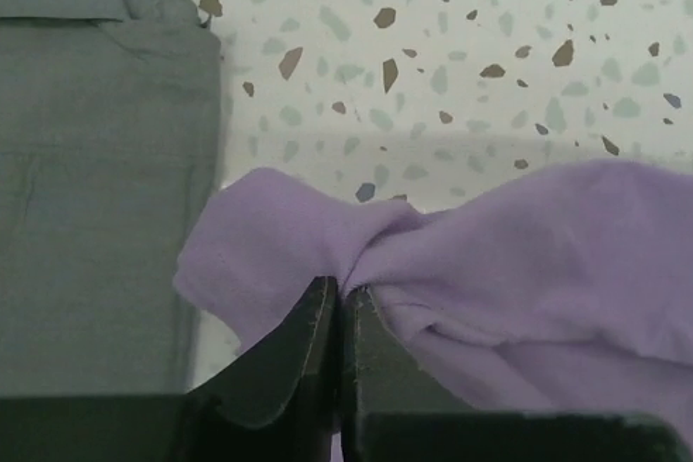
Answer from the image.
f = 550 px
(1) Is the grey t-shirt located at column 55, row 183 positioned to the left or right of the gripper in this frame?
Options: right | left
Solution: left
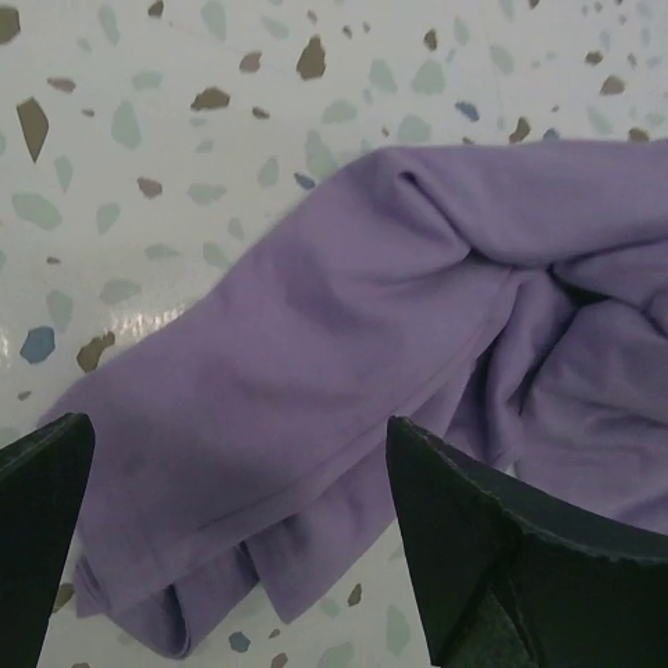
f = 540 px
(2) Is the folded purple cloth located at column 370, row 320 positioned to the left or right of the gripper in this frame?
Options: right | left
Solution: right
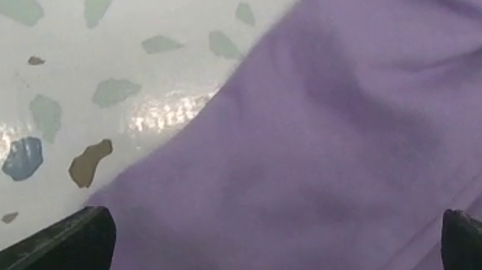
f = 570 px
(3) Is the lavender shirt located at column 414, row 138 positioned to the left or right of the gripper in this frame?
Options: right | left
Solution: right
